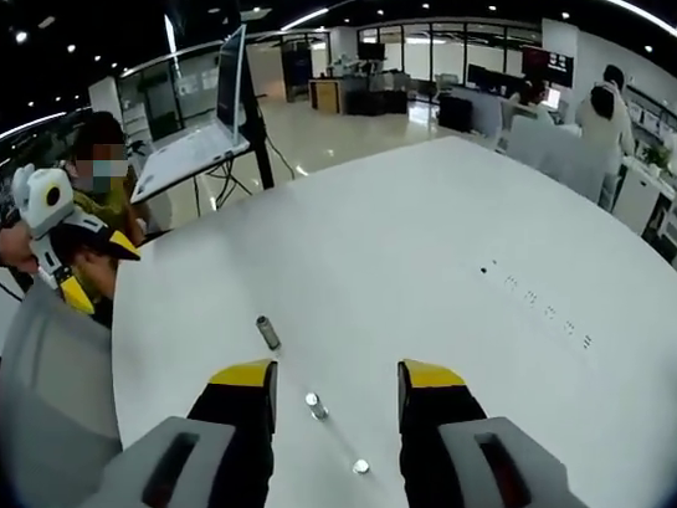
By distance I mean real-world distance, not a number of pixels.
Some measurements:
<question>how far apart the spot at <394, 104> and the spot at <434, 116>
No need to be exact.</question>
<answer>0.8 m.</answer>
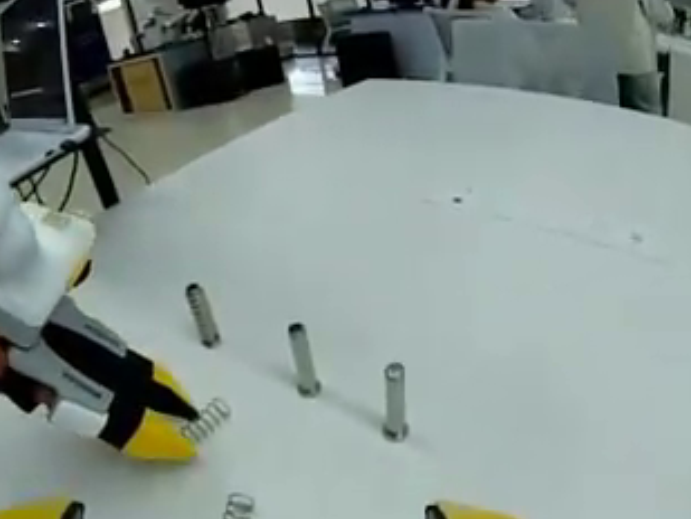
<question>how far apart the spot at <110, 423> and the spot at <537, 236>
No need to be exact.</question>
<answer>0.4 m.</answer>
